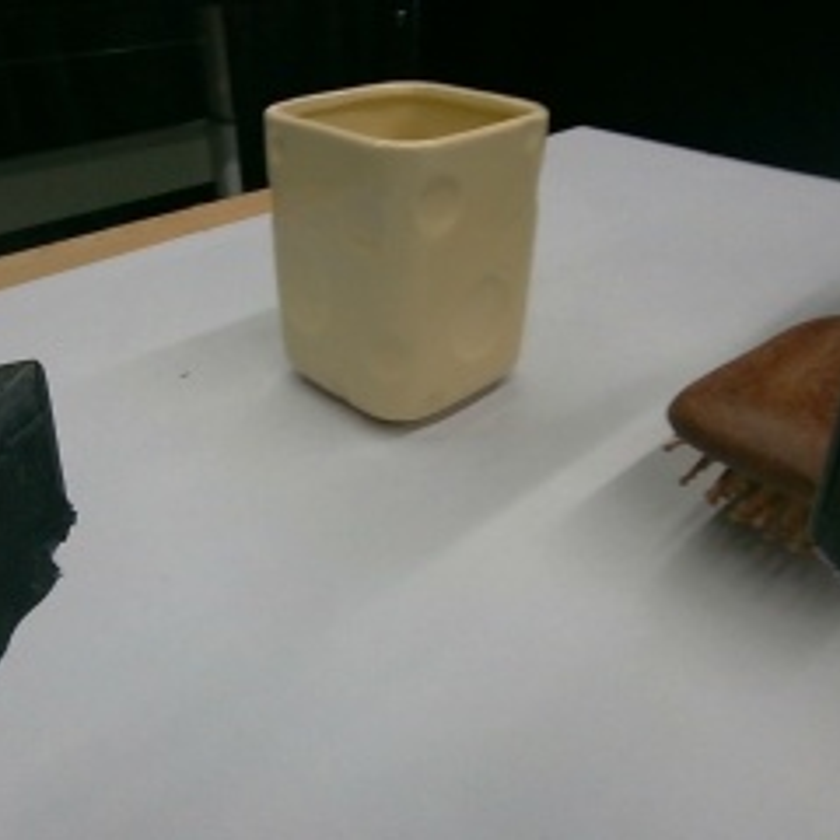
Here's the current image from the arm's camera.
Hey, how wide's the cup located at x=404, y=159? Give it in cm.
9.6
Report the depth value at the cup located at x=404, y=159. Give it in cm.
23.3
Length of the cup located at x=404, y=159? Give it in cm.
13.8
